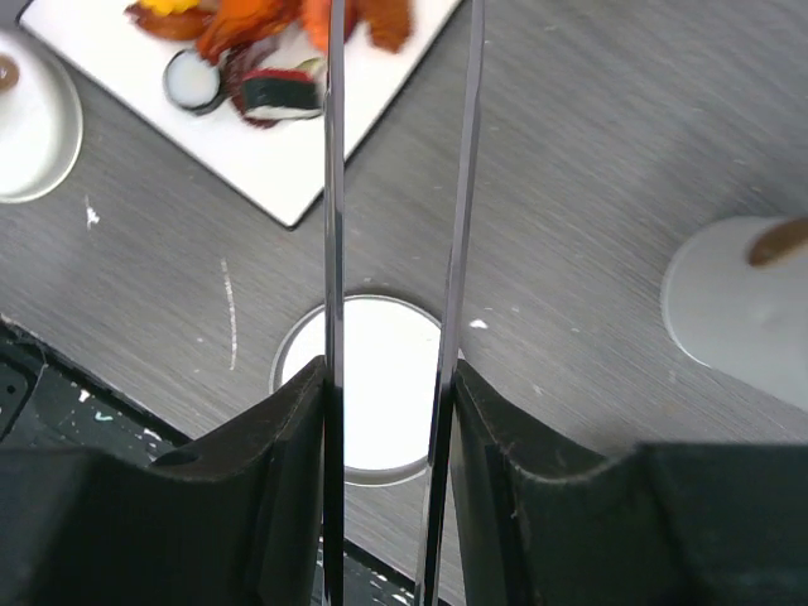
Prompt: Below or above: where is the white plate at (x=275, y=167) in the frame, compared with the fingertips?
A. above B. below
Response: A.

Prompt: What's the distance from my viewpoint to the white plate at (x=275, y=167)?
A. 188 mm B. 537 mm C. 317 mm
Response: C.

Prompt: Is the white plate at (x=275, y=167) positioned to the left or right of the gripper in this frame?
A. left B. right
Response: A.

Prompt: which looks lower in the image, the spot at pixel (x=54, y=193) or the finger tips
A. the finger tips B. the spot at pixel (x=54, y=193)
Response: A.

